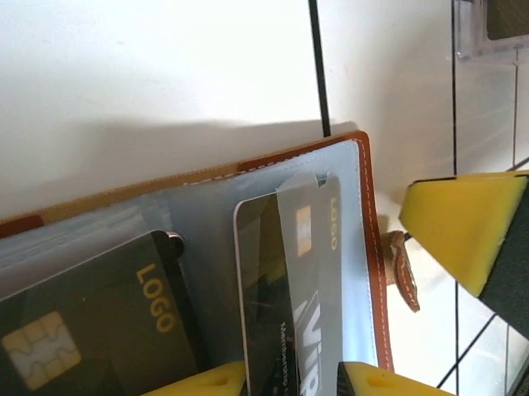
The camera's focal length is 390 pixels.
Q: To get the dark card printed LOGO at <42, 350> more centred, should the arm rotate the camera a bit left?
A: yes
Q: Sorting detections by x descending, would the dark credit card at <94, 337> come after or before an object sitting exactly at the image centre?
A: after
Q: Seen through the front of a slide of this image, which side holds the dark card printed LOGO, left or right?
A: left
